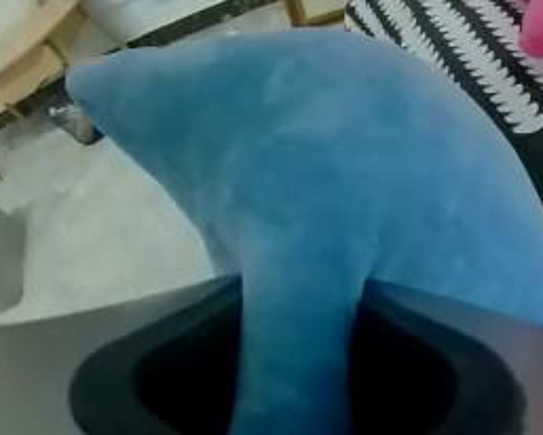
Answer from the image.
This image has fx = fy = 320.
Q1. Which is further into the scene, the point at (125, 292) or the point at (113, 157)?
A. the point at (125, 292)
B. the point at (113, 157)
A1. B.

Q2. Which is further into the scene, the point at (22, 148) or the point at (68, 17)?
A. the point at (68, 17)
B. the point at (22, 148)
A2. B.

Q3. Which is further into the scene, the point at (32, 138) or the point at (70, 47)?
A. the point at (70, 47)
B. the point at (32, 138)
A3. B.

